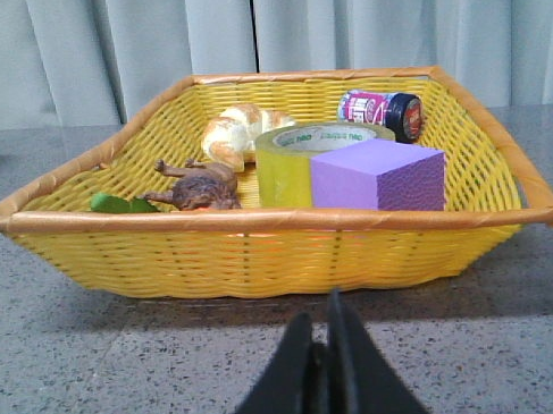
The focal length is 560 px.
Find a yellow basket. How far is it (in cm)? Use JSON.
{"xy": [256, 252], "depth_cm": 28.3}
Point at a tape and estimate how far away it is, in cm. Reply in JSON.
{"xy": [284, 150], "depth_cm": 40.6}
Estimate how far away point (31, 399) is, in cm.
25.9
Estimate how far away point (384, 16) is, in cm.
70.9
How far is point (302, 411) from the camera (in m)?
0.077
